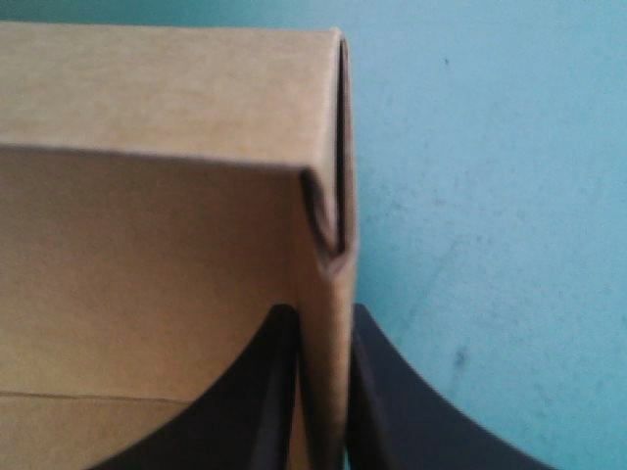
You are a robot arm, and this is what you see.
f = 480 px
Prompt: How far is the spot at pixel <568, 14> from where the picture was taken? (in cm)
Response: 24.3 cm

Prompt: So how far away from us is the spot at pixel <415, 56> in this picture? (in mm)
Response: 246 mm

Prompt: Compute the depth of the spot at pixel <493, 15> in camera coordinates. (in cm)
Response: 24.5 cm

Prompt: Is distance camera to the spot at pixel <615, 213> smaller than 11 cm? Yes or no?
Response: No

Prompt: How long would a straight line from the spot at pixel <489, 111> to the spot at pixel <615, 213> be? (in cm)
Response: 8.0 cm

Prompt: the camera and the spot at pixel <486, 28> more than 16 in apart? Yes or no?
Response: No

